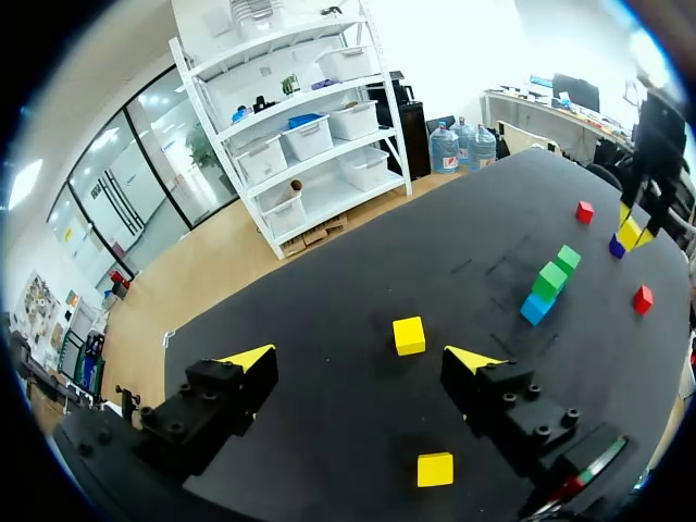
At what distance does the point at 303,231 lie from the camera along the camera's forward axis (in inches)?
59.40

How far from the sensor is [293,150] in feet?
3.965

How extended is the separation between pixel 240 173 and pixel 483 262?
4.613 ft

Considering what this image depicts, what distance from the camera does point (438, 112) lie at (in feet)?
5.658

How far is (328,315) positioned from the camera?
0.295 metres

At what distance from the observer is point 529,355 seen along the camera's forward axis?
18.8cm

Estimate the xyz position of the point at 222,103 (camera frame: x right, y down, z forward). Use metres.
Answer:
(-0.940, -1.122, 1.075)

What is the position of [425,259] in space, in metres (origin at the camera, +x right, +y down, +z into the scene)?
(0.097, -0.009, 0.320)

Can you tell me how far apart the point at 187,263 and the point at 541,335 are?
8.632 ft

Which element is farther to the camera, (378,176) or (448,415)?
(378,176)

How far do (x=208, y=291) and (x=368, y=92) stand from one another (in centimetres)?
200.8

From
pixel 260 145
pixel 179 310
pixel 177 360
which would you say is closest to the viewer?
pixel 177 360

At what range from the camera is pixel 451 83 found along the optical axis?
1.543 meters

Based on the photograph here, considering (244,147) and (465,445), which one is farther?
(244,147)

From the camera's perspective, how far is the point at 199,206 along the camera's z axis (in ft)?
7.808

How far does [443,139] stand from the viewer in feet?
5.063

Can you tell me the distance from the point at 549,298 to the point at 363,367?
223 mm

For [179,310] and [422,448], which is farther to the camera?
[179,310]

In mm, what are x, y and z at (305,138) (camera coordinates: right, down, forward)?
(-308, -736, 1154)

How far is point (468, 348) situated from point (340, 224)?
1437mm

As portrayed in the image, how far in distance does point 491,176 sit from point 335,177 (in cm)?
157.5

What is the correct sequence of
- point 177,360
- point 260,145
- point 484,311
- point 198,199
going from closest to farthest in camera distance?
point 484,311 → point 177,360 → point 260,145 → point 198,199

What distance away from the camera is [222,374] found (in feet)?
0.208
